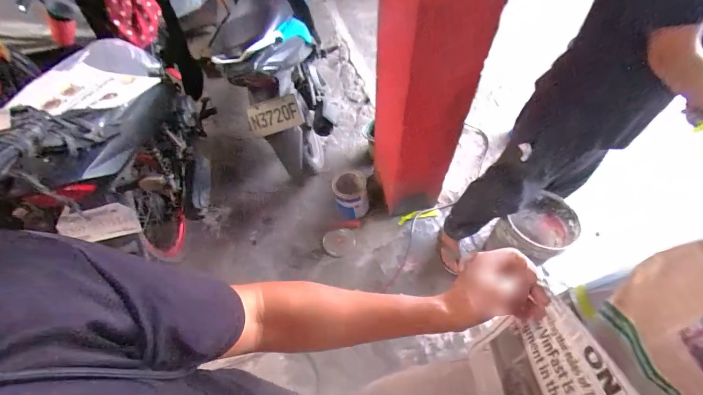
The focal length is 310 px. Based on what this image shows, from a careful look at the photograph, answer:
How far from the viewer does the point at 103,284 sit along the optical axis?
0.698ft

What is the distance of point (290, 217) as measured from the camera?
1602 mm

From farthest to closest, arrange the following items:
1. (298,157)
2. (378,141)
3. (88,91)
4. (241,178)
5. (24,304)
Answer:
1. (241,178)
2. (378,141)
3. (298,157)
4. (88,91)
5. (24,304)

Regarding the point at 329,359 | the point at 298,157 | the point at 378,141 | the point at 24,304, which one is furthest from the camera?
the point at 378,141

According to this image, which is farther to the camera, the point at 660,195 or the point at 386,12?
the point at 660,195

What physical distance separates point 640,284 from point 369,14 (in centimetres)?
202.2

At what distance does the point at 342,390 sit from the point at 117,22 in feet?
5.634

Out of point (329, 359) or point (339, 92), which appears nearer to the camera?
point (329, 359)

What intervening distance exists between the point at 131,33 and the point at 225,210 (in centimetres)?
86.2

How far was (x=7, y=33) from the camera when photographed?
1.538 m

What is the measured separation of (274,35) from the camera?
117.8 centimetres

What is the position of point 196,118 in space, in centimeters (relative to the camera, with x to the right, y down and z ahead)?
(-78.6, -40.4, 158.6)

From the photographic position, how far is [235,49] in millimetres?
1118

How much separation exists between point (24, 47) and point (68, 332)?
219.2 cm

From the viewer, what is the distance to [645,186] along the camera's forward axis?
131.0cm

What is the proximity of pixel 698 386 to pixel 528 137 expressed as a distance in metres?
0.811

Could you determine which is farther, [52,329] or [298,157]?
[298,157]

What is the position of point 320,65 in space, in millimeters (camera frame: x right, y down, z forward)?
(-219, -938, 2215)

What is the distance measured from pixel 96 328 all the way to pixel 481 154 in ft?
6.151

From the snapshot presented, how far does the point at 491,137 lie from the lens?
5.729 feet

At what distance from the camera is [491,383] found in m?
0.481

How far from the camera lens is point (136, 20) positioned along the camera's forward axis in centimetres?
135.0

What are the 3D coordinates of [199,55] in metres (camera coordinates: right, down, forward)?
(-1.046, -0.979, 2.148)
